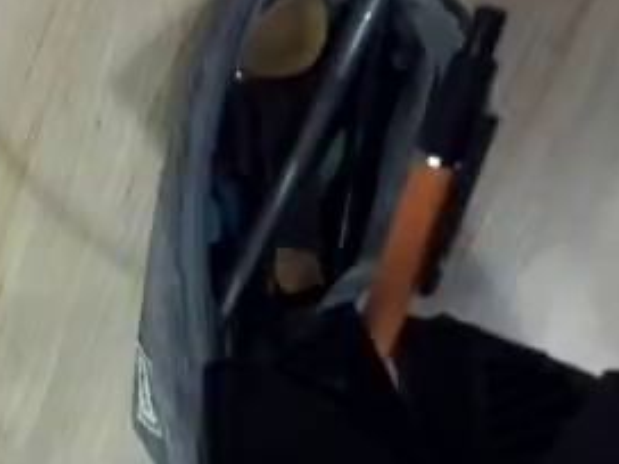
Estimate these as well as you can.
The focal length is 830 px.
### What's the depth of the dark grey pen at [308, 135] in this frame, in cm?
32 centimeters

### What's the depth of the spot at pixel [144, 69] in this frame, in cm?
35 centimeters

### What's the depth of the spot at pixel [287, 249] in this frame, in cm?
34 centimeters

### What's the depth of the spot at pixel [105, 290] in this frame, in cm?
37 centimeters

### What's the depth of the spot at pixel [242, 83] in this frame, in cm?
32 centimeters

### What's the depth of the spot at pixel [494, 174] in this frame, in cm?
37 centimeters

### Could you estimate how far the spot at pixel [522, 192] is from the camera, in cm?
37 centimeters

